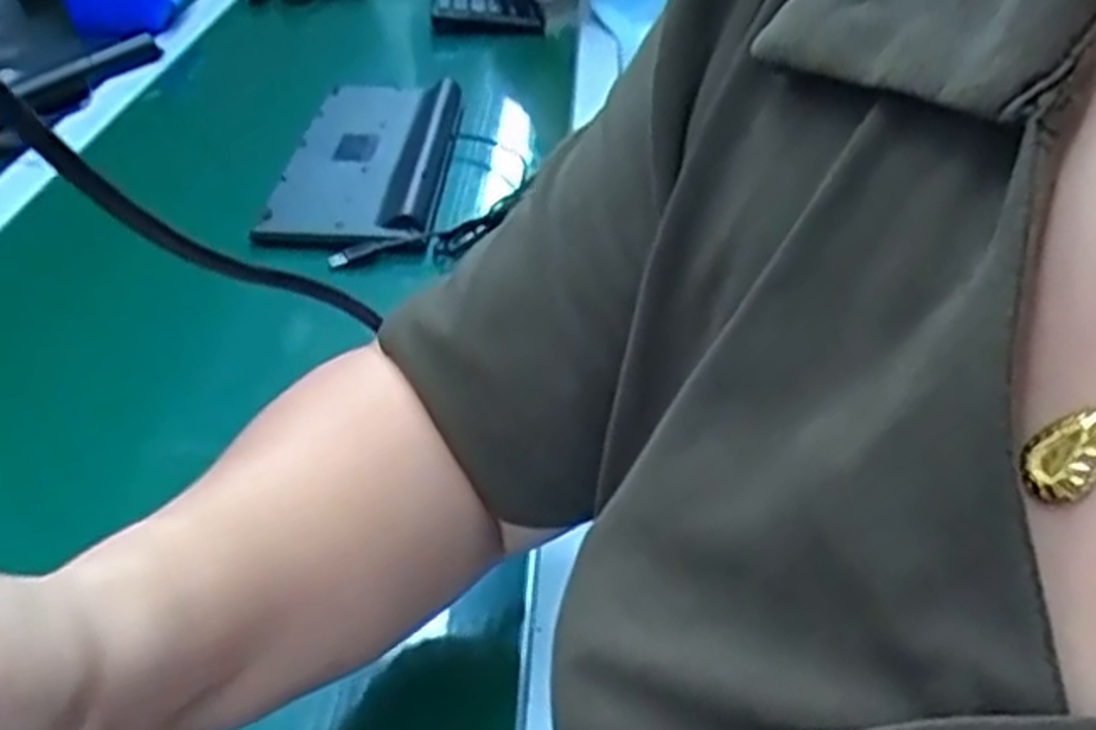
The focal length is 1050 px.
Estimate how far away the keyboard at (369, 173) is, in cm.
85.4
